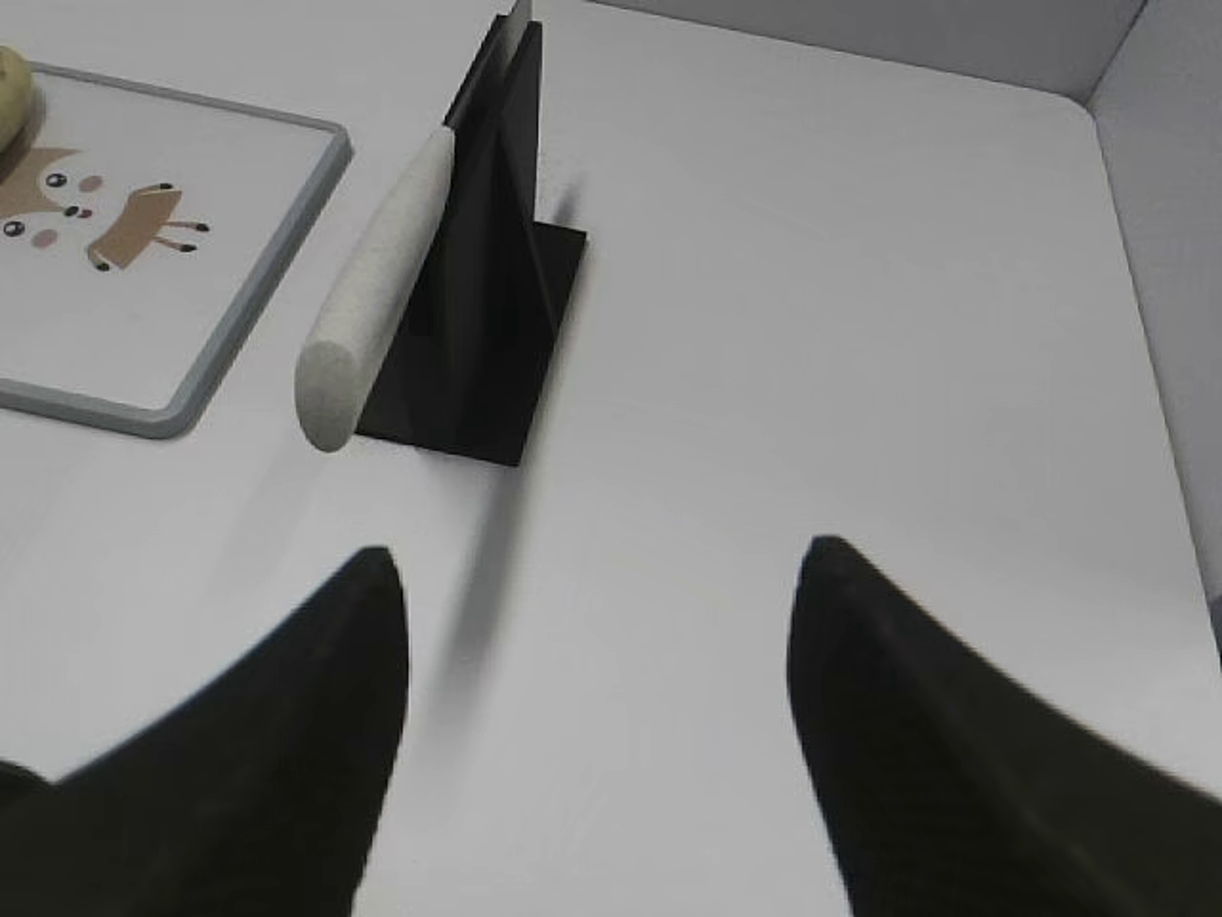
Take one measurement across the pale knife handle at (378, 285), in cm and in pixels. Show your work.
Physical size ≈ 2.0 cm
Edges: (342, 270), (407, 298)
Size in the image = √((407 − 342)² + (298 − 270)²) = 71 px
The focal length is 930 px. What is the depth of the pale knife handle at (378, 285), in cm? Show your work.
Distance from the camera = focal length × physical size ÷ size in the image = 930 × 2.0 ÷ 71 = 26.2 cm
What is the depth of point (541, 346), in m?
0.452
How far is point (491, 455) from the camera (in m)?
0.413
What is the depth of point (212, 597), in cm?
36.4
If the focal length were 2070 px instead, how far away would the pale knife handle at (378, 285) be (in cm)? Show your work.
Distance from the camera = focal length × physical size ÷ size in the image = 2070 × 2.0 ÷ 71 = 58.3 cm
